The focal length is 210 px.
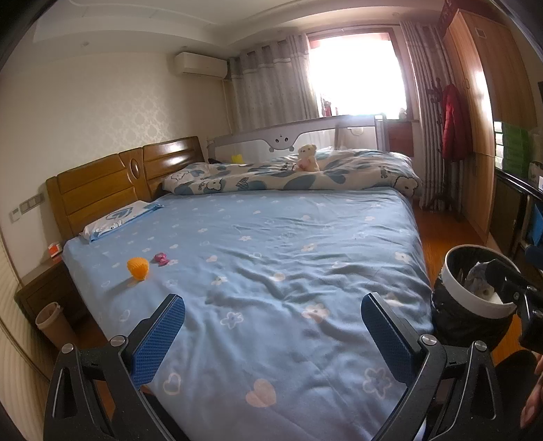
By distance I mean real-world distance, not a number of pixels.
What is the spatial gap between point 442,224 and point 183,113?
2968 mm

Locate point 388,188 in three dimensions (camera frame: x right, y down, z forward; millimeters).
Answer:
(577, -165, 946)

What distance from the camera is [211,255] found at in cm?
64.2

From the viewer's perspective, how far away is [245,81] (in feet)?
8.014

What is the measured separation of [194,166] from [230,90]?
55.31 inches

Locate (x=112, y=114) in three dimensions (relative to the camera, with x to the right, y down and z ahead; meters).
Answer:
(-1.466, -1.010, 1.402)

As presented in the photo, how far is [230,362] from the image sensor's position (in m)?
0.244

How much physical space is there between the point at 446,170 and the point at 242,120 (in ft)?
8.551

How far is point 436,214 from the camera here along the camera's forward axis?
1788 millimetres

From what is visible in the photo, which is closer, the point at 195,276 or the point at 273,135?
the point at 195,276

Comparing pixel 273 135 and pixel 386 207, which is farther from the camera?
pixel 273 135

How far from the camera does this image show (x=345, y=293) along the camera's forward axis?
34.1 centimetres

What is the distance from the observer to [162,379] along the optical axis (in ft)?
0.719

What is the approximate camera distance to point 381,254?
0.429m

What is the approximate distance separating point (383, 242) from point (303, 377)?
0.388m

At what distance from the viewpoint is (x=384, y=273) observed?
364 millimetres

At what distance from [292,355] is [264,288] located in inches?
7.39

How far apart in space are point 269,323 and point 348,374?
0.149 meters

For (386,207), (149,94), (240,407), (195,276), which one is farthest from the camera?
(149,94)

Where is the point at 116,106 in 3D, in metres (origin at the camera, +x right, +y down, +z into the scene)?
(-1.452, -1.105, 1.416)

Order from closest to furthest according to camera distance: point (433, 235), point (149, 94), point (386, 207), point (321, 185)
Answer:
1. point (386, 207)
2. point (321, 185)
3. point (433, 235)
4. point (149, 94)

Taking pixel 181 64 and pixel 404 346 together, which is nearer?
pixel 404 346

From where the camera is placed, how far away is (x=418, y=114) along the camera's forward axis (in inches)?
67.85
